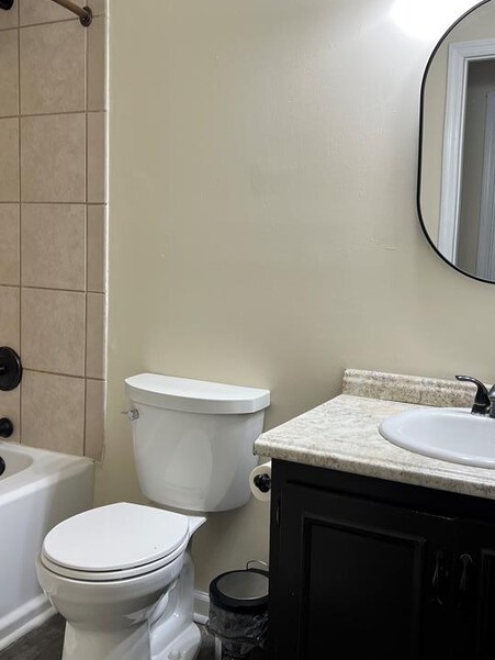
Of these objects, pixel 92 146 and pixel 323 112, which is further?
pixel 92 146

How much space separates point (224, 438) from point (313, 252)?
1.94 feet

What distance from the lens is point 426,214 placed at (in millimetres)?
1803

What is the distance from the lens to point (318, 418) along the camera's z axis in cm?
166

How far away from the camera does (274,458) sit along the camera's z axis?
149cm

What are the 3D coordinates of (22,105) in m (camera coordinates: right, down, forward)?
(-0.79, -0.79, 2.39)

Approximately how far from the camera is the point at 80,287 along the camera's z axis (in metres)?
2.36

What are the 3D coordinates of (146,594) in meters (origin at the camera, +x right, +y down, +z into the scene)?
(-0.25, 0.64, 1.69)

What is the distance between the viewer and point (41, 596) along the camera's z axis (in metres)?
2.23

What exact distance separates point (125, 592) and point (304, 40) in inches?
60.2

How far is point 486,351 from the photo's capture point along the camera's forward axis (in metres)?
1.77

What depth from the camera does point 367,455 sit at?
1396 mm

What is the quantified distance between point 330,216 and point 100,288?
848 millimetres

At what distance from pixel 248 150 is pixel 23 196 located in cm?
90

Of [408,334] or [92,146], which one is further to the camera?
[92,146]

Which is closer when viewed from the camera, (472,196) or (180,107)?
(472,196)

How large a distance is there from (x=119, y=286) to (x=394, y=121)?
1033mm

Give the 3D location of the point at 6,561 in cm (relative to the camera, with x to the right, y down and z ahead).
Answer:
(-73, 70, 208)

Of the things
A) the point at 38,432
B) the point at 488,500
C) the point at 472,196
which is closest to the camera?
the point at 488,500

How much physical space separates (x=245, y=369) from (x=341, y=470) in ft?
2.45

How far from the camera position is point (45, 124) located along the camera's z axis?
2.35m

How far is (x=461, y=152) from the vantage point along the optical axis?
1746mm

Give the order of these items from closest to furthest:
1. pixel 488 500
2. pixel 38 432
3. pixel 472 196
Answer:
pixel 488 500 < pixel 472 196 < pixel 38 432
